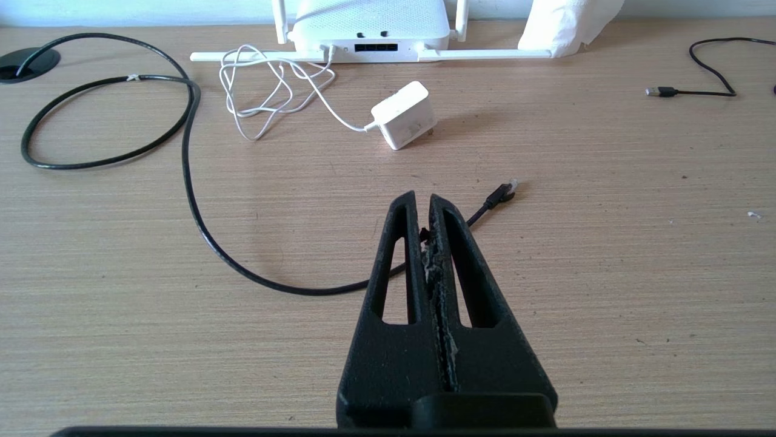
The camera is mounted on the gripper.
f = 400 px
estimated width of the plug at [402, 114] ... 2 inches
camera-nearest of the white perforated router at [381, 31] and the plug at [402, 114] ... The plug
